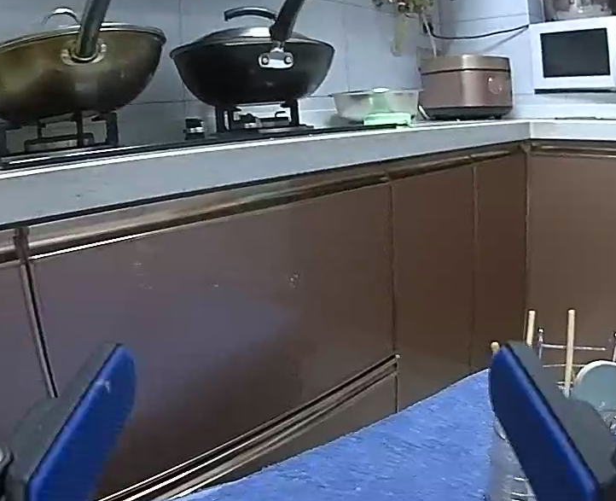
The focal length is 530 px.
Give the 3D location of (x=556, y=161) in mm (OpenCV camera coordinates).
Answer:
(618, -211, 1183)

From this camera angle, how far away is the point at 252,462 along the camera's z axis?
0.666 metres

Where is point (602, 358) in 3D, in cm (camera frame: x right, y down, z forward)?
(76.7, 29.7, 119.8)

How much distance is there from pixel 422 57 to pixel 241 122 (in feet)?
3.612

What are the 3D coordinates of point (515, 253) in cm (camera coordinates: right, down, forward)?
(51.8, 1.3, 123.7)

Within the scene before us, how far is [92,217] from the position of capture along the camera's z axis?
0.486 meters

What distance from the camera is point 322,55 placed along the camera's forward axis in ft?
3.055

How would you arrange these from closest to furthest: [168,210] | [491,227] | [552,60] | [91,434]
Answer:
1. [91,434]
2. [168,210]
3. [491,227]
4. [552,60]

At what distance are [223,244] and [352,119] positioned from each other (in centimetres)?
82.2

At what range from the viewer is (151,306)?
0.549m

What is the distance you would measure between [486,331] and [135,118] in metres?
0.944

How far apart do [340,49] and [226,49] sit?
2.506 feet

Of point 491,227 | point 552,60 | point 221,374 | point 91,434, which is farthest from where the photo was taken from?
point 552,60

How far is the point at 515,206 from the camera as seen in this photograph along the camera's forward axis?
120.6 centimetres

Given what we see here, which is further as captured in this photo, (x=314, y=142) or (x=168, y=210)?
(x=314, y=142)

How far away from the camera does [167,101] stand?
114.4cm

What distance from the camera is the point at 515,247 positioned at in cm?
123.4

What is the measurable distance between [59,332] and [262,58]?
0.580 m

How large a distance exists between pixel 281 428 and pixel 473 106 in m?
1.231

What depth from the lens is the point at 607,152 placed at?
108.1 centimetres

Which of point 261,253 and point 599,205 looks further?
point 599,205

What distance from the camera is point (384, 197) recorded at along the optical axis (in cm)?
81.6
